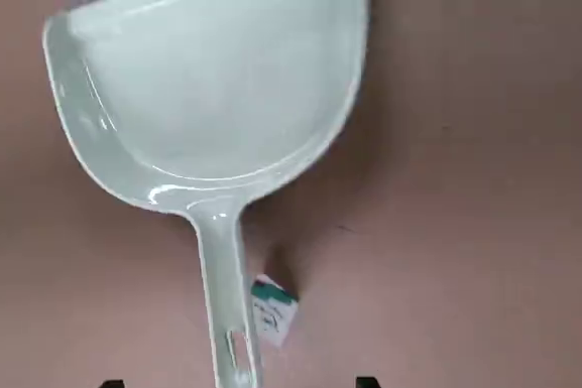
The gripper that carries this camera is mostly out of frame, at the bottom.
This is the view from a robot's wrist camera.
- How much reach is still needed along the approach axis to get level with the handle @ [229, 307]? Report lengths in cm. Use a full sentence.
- Looking down the gripper's axis, the fingertips are behind the handle @ [229, 307] by 11.1 cm.
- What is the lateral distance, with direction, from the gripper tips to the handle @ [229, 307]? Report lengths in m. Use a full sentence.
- Measured sideways from the fingers, the position of the handle @ [229, 307] is 0.016 m left.
